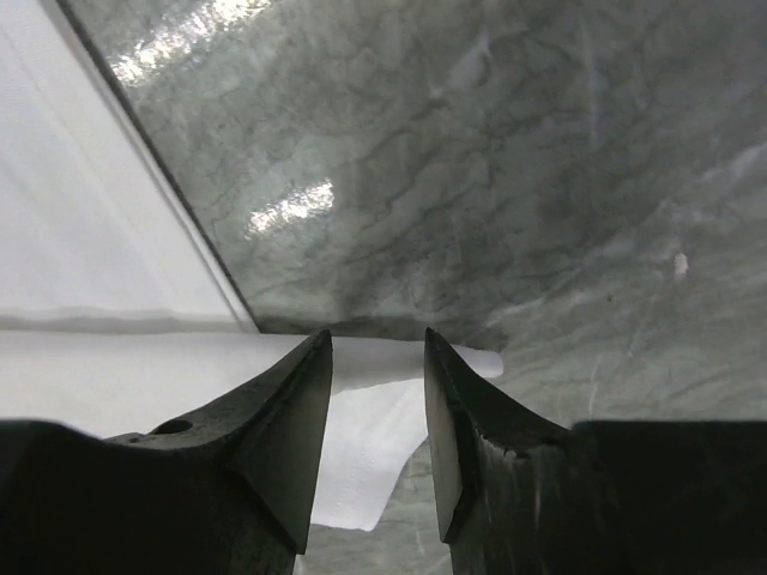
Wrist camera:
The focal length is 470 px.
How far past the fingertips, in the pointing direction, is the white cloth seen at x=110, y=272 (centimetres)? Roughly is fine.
approximately 2 cm
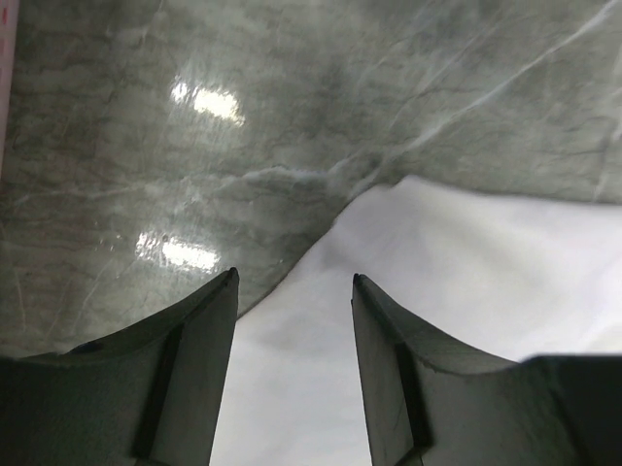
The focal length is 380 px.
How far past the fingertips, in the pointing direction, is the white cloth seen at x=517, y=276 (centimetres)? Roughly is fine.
approximately 4 cm
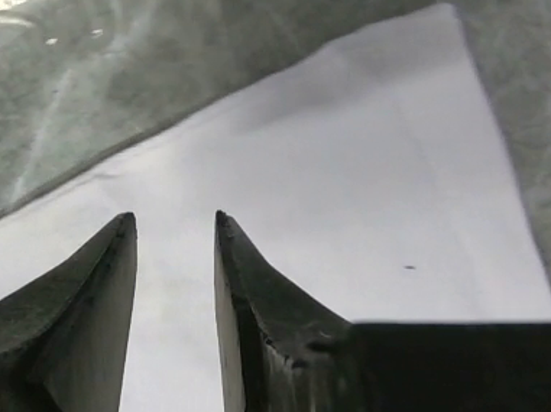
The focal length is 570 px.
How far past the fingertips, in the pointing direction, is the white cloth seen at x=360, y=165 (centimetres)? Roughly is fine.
approximately 3 cm
